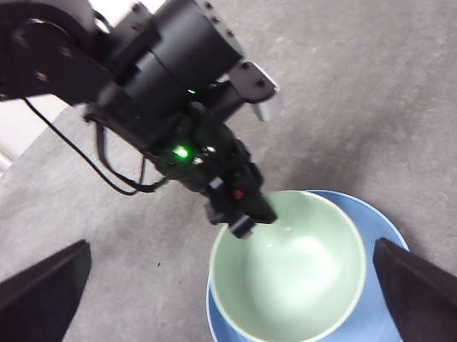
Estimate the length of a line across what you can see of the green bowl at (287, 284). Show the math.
Actual size: about 13.7 cm
Edge pixels: (226, 318), (352, 223)
Apparent size = sqrt((352 - 226)^2 + (318 - 223)^2) = 158 px
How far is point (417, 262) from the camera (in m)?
0.102
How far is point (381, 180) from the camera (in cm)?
42.3
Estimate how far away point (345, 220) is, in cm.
34.3
